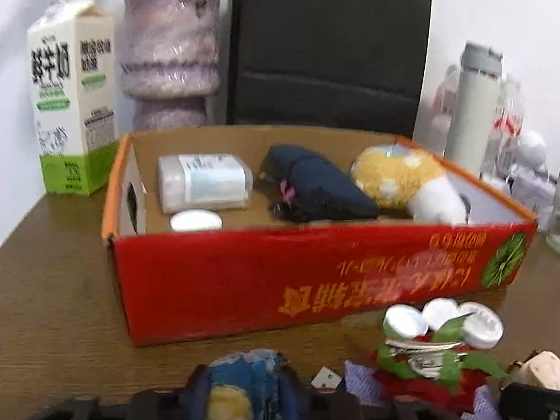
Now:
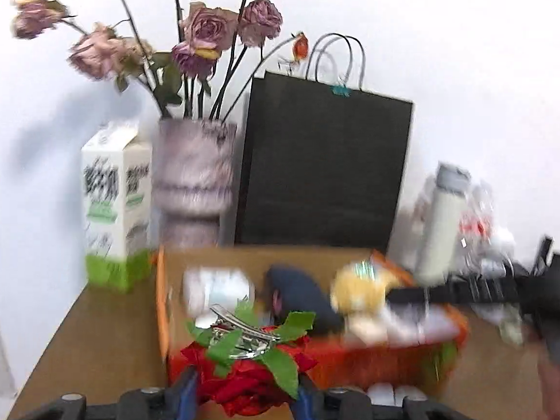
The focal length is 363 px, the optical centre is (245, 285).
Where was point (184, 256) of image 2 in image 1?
[157, 138]
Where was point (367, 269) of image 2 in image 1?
[397, 151]
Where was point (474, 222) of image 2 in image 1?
[503, 119]
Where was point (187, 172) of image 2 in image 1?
[160, 47]
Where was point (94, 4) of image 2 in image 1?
out of view
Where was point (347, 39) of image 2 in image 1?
out of view
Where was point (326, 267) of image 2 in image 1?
[343, 147]
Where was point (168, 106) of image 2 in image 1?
out of view
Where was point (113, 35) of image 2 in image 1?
out of view
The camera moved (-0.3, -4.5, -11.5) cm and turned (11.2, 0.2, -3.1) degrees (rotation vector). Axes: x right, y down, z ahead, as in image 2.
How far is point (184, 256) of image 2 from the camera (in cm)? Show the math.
In image 1: (157, 138)
Lens distortion: too large to triangulate
Depth ≈ 47.6 cm
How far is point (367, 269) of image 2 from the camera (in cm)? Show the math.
In image 1: (397, 151)
Lens distortion: too large to triangulate
Depth ≈ 49.6 cm
